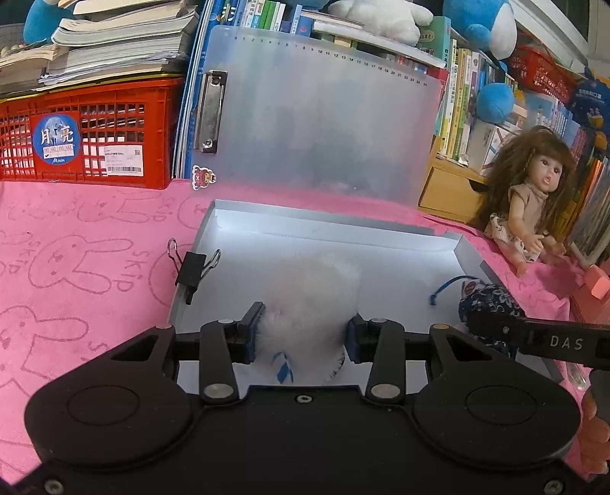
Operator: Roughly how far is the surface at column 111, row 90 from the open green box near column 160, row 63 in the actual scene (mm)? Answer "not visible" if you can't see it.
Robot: not visible
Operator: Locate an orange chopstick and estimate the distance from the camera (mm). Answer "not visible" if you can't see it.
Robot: not visible
Operator: Locate an open box with one point. Answer "not visible" if you can't see it.
Robot: column 471, row 255
Operator: Need depth of the white fluffy pompom from the camera. Answer in mm. Answer "not visible" if you can't see it.
Robot: about 127 mm
